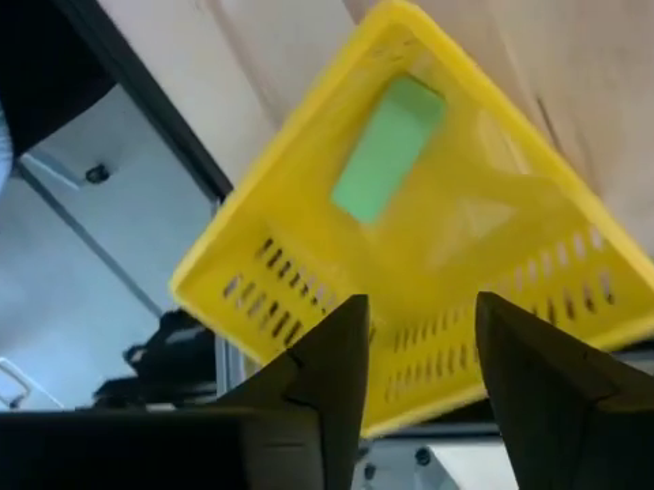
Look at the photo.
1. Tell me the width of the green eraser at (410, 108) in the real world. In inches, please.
0.9 in
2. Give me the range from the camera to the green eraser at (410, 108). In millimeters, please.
155 mm
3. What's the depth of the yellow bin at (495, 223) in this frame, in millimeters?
181 mm
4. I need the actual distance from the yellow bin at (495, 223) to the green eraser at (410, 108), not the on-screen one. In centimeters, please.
5.9 cm
